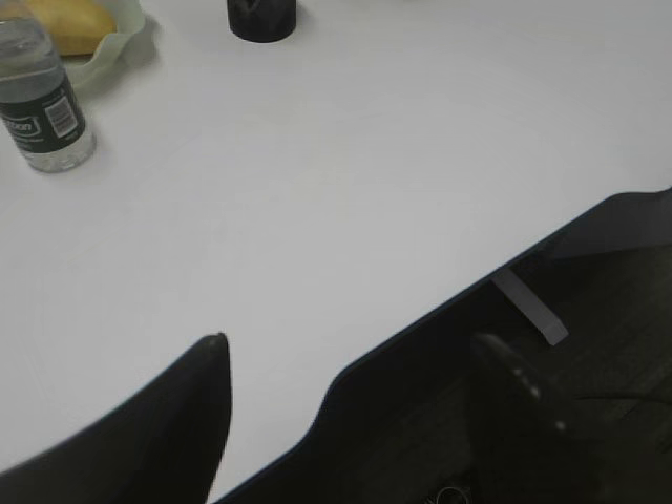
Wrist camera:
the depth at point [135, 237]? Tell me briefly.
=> 0.42 m, roughly.
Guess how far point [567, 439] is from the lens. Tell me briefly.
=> Approximately 0.08 m.
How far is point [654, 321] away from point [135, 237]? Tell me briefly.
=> approx 1.42 m
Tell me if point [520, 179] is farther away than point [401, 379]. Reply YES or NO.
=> NO
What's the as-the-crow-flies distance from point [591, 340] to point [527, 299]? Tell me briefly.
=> approx 0.19 m
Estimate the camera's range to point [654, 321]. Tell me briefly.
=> About 1.39 m from the camera.
